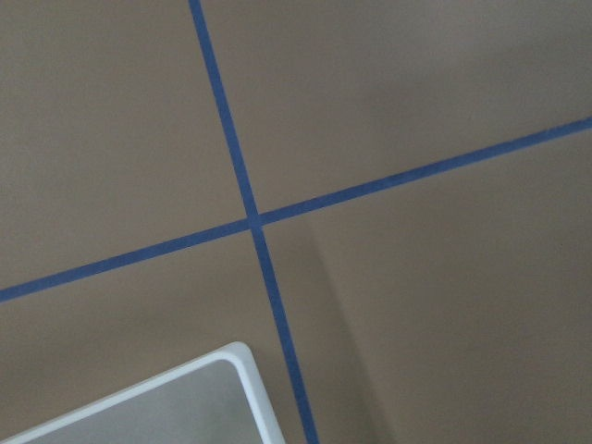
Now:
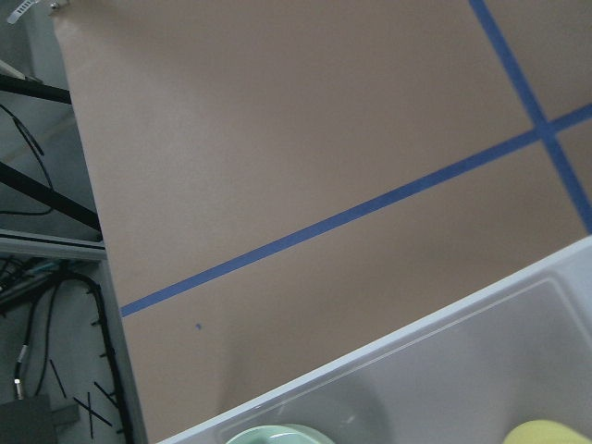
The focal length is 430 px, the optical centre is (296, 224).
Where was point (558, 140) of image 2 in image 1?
[263, 232]
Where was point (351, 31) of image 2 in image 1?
[101, 89]
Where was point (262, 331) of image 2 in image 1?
out of view
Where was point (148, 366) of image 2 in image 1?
out of view
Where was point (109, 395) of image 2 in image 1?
out of view
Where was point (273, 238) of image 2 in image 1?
out of view
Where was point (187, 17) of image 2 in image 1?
out of view
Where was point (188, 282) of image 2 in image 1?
out of view
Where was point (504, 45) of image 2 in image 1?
[235, 138]
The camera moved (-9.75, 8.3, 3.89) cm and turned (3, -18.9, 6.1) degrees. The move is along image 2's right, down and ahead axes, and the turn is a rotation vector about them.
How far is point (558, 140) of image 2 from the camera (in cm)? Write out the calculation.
In image 1: (263, 232)
Lens distortion: small
Without the rotation = (263, 232) rotated by (-3, 18.9, -6.1) degrees = (409, 251)
Parallax in x = 409 − 558 = -149 px
Pixels from centre = 409 − 296 = 113 px
Depth = (focal length × move right − pixels from centre × move ahead) ÷ parallax = (430 × (-9.75) − 113 × 3.89) ÷ (-149) = (-4192.5 − 439.57) ÷ (-149) = -4632.07 ÷ (-149) = 31.1 cm
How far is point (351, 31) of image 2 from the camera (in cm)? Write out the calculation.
In image 1: (101, 89)
Lens distortion: small
Without the rotation = (101, 89) rotated by (-3, 18.9, -6.1) degrees = (245, 136)
Parallax in x = 245 − 351 = -106 px
Pixels from centre = 245 − 296 = -51 px
Depth = (focal length × move right − pixels from centre × move ahead) ÷ parallax = (430 × (-9.75) − (-51) × 3.89) ÷ (-106) = (-4192.5 − (-198.39)) ÷ (-106) = -3994.11 ÷ (-106) = 37.7 cm
